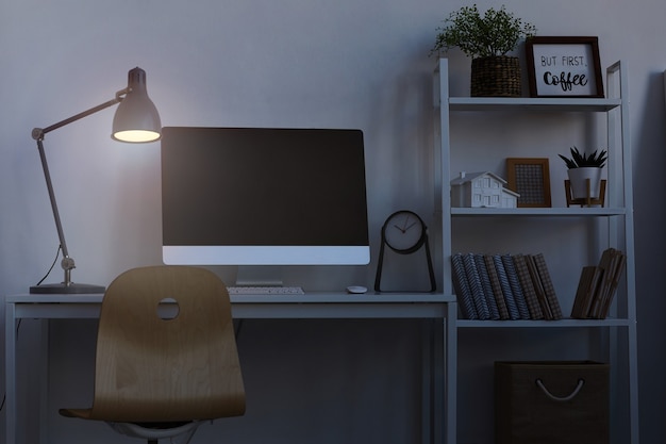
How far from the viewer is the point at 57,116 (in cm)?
310

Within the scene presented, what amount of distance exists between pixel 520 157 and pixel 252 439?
1.57 meters

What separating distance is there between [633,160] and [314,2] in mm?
1473

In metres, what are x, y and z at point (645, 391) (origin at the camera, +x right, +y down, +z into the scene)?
(1.27, 0.69, 3.14)

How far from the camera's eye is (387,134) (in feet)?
10.3

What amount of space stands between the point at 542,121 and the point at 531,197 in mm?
333

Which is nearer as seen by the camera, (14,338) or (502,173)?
(14,338)

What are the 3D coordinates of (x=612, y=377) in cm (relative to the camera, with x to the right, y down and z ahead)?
(113, 63, 311)

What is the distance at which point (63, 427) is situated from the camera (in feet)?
9.91

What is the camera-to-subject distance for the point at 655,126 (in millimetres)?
3207

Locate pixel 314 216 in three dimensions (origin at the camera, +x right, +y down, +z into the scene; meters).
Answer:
(-0.07, -0.02, 2.88)

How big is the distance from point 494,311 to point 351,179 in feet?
2.38

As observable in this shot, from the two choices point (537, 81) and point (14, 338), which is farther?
point (537, 81)

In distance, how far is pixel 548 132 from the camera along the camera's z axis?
10.4 ft

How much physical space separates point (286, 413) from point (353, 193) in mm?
923

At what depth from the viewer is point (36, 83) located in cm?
310

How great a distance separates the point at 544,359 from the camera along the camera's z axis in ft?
10.3

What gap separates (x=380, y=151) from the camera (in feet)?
10.3

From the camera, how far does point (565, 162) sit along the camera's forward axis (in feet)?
10.0

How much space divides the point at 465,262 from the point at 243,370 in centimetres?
98
